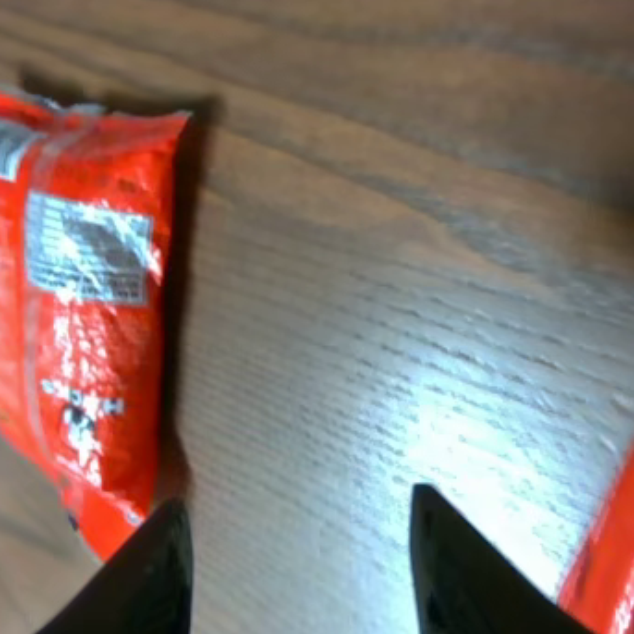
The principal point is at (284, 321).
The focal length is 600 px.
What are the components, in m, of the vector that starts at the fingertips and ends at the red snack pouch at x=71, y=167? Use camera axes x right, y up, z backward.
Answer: (-0.066, 0.083, -0.092)
